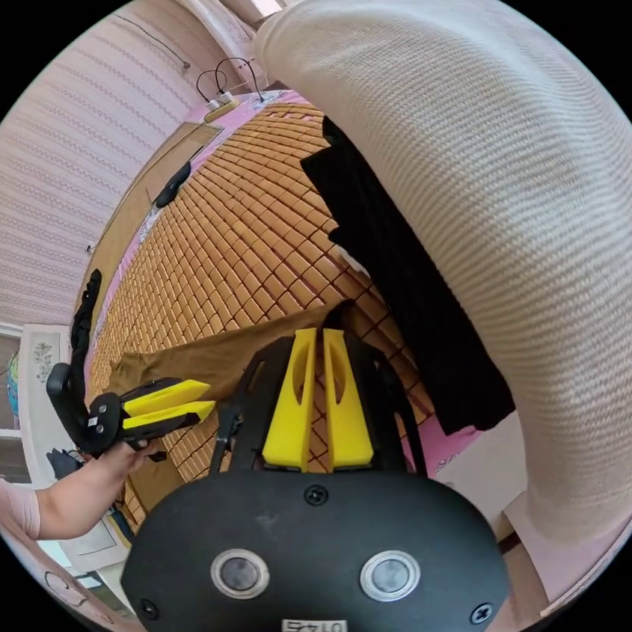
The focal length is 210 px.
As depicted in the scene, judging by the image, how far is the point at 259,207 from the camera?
349 millimetres

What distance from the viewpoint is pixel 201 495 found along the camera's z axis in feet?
0.124

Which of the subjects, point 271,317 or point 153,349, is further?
point 153,349

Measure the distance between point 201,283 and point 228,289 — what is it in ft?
0.264

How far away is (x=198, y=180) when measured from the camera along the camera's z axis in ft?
1.625

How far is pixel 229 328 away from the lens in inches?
12.24

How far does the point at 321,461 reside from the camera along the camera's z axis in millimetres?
221

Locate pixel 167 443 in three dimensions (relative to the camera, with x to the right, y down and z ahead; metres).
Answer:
(-0.322, 0.269, 0.331)

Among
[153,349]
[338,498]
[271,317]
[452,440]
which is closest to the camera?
[338,498]

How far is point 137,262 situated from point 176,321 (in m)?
0.413

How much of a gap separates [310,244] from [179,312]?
0.977 feet

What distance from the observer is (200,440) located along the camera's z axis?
0.297 meters

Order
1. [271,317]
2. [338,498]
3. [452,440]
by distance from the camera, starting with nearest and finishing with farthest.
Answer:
[338,498] < [452,440] < [271,317]

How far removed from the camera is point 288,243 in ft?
0.998

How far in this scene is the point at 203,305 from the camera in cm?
34.7

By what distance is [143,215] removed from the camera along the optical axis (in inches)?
25.04

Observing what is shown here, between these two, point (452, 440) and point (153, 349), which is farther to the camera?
point (153, 349)

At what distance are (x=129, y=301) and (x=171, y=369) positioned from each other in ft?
1.204

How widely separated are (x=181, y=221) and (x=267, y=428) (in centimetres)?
60.1

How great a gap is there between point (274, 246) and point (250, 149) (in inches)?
14.00

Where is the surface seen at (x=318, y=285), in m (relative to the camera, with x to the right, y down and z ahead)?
(0.004, -0.039, 0.270)

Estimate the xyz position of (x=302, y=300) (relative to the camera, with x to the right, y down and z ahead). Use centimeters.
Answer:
(-1.8, -2.1, 27.3)

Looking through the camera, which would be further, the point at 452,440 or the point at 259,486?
the point at 452,440
